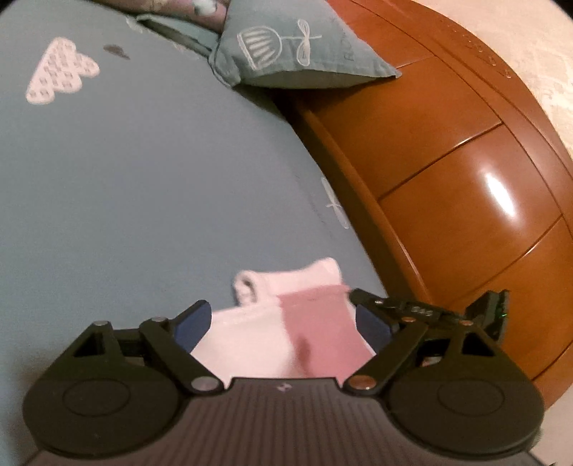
Camera-to-bed sheet at <143, 179> range? Answer in a sentence. -> From where the picture was taken, the bed sheet at <143, 179> is about 17.2cm away.
How far does the camera sit from the small garment at <287, 323>? Answer in a sentence. -> The camera sees the small garment at <287, 323> at a depth of 19.8cm.
how far away is the wooden headboard at <448, 161> from the bed sheet at <143, 179>
Answer in a sentence. -> A string stretched from the bed sheet at <143, 179> to the wooden headboard at <448, 161> would measure 51.3cm.
How far back from the lens is the pillow at <287, 50>? Use a full sentence. -> The camera's distance to the pillow at <287, 50> comes out to 42.5cm.
